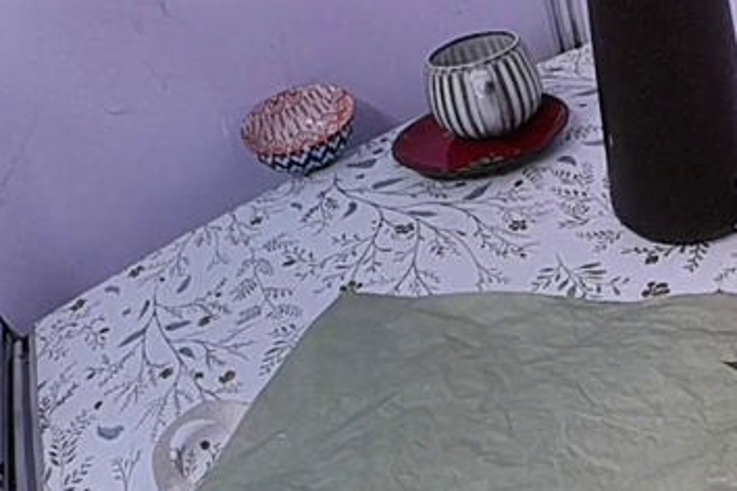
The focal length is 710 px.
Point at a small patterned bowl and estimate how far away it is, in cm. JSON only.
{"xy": [300, 127], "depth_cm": 66.4}
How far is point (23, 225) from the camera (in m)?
0.628
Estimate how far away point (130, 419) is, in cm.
44.8
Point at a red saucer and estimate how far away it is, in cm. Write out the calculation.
Location: (429, 150)
Edge pixels: (395, 156), (565, 126)
Size in the image = sqrt((565 - 395)**2 + (156 - 126)**2) = 173 px
Physical size ~ 14.9 cm
Depth = focal length * physical size / size in the image = 710 * 14.9 / 173 = 61.2 cm
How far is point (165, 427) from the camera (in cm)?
42.8
